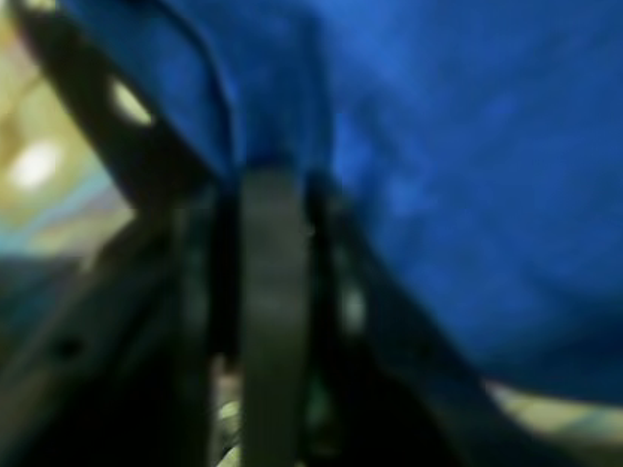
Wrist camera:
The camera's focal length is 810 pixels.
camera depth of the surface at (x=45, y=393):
8 cm
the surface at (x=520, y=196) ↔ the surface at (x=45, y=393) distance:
10 cm
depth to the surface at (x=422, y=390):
8 cm
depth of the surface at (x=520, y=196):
15 cm
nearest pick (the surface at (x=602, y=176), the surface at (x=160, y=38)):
the surface at (x=160, y=38)
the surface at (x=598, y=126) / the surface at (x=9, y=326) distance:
11 cm
